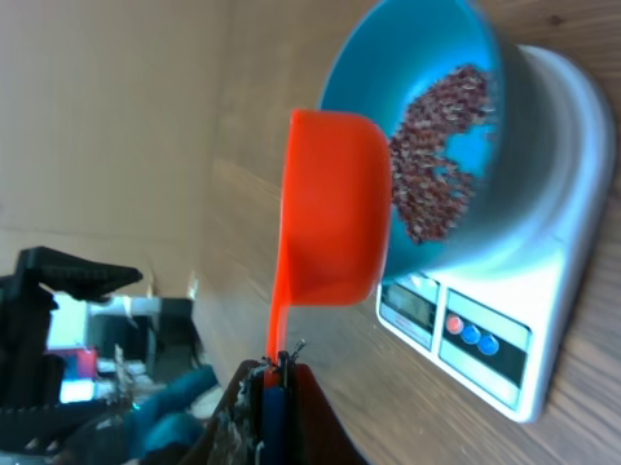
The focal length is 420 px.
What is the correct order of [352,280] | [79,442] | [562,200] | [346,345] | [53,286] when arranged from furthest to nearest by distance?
[346,345] > [53,286] > [79,442] > [562,200] > [352,280]

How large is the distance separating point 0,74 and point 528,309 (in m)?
0.935

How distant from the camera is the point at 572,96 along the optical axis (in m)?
0.225

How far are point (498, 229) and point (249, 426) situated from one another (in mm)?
186

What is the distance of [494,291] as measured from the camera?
0.265 m

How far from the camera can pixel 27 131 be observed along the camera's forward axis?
80.1 cm

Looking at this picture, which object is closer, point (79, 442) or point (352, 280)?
point (352, 280)

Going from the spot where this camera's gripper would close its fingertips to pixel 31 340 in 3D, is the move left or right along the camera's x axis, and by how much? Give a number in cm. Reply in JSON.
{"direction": "left", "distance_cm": 19.5}

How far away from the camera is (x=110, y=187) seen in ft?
2.993

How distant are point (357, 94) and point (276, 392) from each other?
269mm

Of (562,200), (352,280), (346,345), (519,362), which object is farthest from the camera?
(346,345)

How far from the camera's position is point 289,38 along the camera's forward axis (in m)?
0.637

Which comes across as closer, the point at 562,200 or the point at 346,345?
the point at 562,200

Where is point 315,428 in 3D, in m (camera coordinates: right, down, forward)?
(0.001, 0.030, 0.064)

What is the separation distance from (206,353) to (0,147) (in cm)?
59.4

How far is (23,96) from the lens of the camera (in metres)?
0.779

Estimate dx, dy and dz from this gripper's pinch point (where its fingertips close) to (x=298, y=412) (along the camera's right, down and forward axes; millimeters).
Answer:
(4, -4, -25)

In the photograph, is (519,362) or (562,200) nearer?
(562,200)

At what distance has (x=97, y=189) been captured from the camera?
899 mm

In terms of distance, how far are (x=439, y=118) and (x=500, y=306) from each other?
12.8cm

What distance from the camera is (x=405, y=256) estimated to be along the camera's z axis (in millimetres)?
286

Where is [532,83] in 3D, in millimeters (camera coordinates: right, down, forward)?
(104, -70, 202)

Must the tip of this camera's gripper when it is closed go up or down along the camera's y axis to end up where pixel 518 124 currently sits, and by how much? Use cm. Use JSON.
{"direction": "up", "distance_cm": 8.1}

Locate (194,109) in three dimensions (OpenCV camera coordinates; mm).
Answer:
(-266, -283, 946)

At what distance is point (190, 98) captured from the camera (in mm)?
934

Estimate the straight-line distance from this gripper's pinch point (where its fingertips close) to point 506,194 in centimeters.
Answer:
14.7

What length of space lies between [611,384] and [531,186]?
115 mm
